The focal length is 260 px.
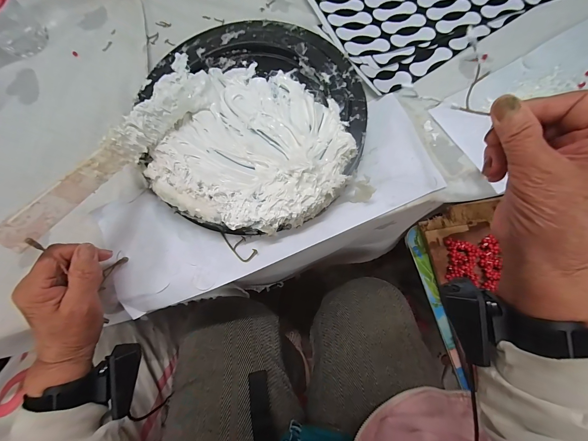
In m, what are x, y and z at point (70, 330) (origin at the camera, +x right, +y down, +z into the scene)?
(-0.205, 0.101, 0.240)

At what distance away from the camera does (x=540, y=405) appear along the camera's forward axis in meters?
0.182

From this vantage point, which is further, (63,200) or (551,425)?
(63,200)

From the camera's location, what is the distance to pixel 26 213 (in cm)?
21.5

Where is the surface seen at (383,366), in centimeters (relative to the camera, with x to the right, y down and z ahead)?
(12.8, 20.9, 37.6)

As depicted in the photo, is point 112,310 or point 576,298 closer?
point 576,298

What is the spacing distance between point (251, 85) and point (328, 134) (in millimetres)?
130

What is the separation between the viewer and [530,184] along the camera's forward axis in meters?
0.165

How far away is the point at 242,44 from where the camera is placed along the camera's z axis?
0.345m

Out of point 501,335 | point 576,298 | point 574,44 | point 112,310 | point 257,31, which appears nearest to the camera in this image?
point 576,298

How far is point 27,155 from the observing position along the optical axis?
36.2cm

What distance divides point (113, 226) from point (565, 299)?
1.382 feet

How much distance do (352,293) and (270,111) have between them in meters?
0.321

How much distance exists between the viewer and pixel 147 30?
405mm

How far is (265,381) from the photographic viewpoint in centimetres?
39.1

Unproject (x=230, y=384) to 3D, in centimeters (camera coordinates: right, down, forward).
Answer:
(-9.1, 23.5, 37.7)

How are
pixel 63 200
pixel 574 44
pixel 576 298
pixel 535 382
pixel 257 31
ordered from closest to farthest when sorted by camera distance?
1. pixel 576 298
2. pixel 535 382
3. pixel 63 200
4. pixel 257 31
5. pixel 574 44

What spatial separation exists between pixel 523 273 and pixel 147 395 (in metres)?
0.724

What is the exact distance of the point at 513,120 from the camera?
0.178m

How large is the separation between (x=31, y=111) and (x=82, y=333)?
32.9 centimetres

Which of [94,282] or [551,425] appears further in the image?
[94,282]

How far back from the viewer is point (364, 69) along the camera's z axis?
0.363m

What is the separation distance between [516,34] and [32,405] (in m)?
0.746
